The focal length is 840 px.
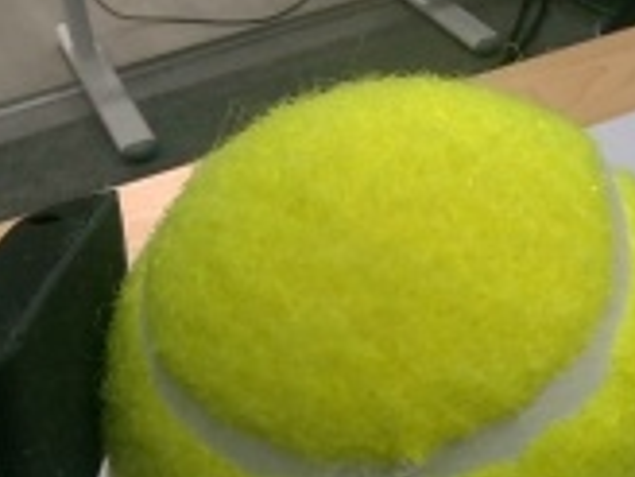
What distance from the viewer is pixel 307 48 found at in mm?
1871

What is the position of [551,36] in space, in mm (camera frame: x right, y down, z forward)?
(501, -426, 1827)

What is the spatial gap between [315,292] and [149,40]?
1906mm

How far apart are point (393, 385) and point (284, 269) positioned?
0.016 metres

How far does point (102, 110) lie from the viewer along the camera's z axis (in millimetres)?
1650

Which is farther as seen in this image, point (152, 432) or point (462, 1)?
point (462, 1)

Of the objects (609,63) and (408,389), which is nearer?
(408,389)

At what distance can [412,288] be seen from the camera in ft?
0.254

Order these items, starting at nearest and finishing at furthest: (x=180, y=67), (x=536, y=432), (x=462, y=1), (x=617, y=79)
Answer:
(x=536, y=432), (x=617, y=79), (x=180, y=67), (x=462, y=1)

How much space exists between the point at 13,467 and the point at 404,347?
38 millimetres

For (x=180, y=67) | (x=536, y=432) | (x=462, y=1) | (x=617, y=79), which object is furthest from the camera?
(x=462, y=1)

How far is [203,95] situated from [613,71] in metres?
1.284

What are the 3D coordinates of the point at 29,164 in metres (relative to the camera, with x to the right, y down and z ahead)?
(-0.529, -0.132, 1.587)

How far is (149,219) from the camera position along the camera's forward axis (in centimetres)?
43.9

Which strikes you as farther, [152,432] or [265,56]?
[265,56]

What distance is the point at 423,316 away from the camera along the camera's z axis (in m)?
0.076

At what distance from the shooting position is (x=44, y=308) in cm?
8.5

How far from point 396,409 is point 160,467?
0.027m

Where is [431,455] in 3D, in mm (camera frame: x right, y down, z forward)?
(10, 19, 73)

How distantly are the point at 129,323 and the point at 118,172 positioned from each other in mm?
1517

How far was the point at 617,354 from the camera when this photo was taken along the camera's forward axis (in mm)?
79

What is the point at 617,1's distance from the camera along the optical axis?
1826mm

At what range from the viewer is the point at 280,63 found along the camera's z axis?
1817mm
